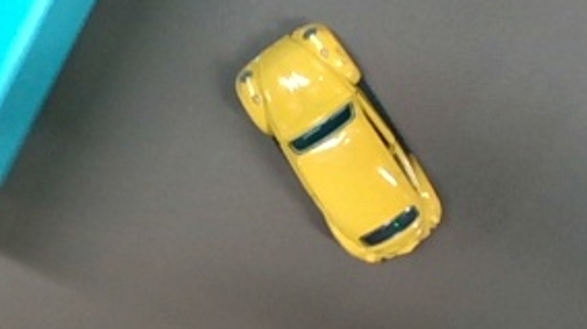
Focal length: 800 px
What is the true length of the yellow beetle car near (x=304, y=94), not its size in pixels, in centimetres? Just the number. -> 10.5
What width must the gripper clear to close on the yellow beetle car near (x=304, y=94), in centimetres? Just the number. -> 4.3
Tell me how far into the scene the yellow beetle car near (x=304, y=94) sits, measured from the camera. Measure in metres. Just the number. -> 0.323
